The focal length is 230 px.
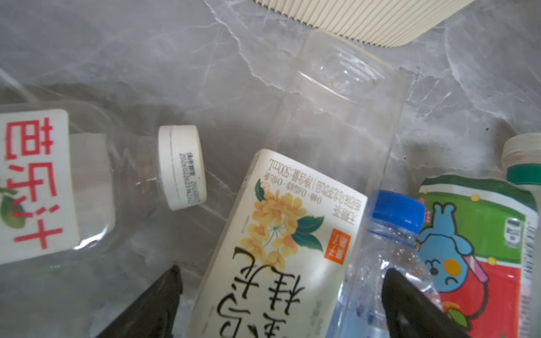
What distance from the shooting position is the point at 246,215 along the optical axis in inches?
4.08

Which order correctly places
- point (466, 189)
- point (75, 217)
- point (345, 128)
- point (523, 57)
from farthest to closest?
point (523, 57)
point (345, 128)
point (466, 189)
point (75, 217)

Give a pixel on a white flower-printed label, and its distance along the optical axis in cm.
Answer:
(287, 221), 10.3 cm

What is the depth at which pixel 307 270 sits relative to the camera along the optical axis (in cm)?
10.3

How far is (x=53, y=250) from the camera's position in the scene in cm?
9.0

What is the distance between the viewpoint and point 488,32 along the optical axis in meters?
0.221

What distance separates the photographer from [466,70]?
0.209 metres

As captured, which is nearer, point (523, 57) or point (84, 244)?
point (84, 244)

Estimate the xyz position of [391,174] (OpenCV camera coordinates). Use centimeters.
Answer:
(9.7, 0.4, 18.0)

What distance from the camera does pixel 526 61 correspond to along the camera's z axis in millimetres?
232

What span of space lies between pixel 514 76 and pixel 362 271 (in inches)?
10.86

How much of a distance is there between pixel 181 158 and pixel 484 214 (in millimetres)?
165

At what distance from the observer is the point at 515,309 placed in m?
0.119

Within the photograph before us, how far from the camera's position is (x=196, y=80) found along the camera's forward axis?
150mm

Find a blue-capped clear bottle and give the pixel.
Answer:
(398, 213)

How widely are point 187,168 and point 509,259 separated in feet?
0.571

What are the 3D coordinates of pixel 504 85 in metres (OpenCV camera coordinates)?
(0.241, -0.080, 0.220)

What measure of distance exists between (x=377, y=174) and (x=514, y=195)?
0.076 metres

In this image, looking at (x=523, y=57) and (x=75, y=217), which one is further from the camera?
(x=523, y=57)
